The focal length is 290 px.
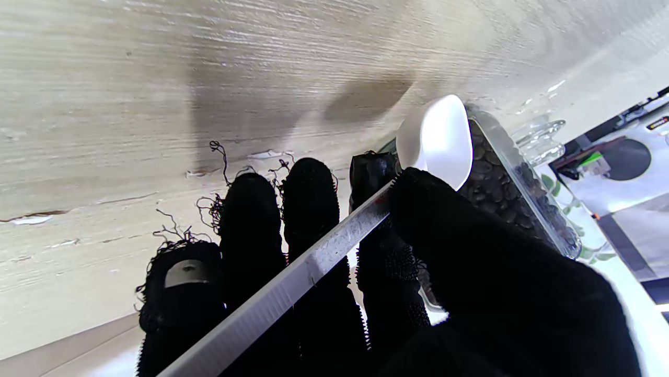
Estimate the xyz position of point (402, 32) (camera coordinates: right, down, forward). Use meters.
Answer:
(0.028, -0.061, 0.111)

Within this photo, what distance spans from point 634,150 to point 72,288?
128.80 inches

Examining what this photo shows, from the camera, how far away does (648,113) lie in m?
1.727

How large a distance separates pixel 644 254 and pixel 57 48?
11.657ft

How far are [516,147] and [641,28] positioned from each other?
0.140m

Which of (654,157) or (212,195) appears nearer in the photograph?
(212,195)

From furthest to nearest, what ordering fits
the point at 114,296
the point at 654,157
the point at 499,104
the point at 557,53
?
the point at 654,157, the point at 114,296, the point at 499,104, the point at 557,53

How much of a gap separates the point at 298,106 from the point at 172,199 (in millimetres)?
87

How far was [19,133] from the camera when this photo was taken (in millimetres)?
81

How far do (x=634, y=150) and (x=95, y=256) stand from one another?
3249mm

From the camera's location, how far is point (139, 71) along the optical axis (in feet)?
0.263

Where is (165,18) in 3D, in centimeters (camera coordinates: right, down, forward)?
(-4.1, -4.2, 7.1)

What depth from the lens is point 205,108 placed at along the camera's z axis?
10.4cm

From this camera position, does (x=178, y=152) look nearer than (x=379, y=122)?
Yes

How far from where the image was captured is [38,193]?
107mm

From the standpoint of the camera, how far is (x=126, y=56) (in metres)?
0.075

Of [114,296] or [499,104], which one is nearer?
[499,104]

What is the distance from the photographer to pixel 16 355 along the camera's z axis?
13.06 inches

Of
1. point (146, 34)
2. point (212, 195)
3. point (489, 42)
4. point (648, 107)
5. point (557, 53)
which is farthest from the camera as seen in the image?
point (648, 107)

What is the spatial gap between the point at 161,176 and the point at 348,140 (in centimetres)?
10.4

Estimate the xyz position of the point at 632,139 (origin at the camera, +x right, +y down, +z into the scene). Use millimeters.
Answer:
(2357, -382, 2183)

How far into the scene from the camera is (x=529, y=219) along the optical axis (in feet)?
0.571

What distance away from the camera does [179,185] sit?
143 millimetres
